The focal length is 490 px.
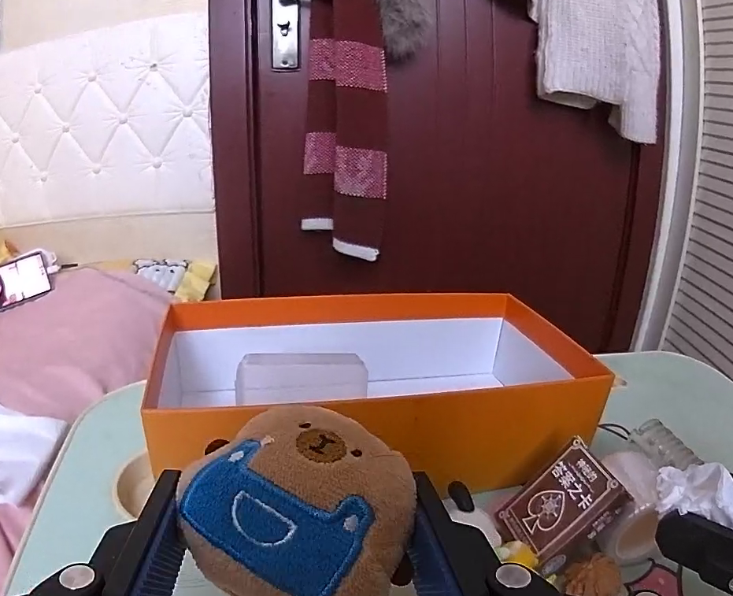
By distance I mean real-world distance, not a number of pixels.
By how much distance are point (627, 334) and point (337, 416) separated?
95.1cm

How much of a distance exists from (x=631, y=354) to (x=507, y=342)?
18.2 centimetres

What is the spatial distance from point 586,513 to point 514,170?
2.293 feet

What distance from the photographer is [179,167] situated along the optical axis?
72.5 cm

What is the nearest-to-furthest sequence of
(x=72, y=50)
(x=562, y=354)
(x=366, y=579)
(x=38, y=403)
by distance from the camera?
(x=366, y=579), (x=562, y=354), (x=38, y=403), (x=72, y=50)

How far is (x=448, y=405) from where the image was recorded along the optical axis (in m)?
0.208

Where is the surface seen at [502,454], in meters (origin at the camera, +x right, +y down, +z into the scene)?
(0.071, 0.077, 0.232)

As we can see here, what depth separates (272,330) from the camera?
30.7 centimetres

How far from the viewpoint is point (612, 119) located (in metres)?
0.721

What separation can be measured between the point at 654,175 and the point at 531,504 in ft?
2.691

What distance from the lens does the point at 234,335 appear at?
30.0cm

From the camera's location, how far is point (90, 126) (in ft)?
2.233

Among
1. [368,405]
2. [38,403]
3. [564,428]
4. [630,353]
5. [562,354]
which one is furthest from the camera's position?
[630,353]

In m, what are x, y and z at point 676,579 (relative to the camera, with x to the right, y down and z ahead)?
(0.165, 0.130, 0.177)

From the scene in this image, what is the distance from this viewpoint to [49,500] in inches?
7.84

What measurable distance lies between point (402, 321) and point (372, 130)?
0.407 metres

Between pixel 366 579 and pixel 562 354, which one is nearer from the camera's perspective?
pixel 366 579

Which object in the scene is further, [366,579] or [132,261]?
[132,261]

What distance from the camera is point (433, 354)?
13.53 inches

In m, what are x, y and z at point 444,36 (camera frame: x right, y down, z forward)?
(0.139, -0.425, 0.701)

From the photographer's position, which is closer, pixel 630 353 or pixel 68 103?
pixel 630 353

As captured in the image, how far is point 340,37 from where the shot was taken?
0.601 m
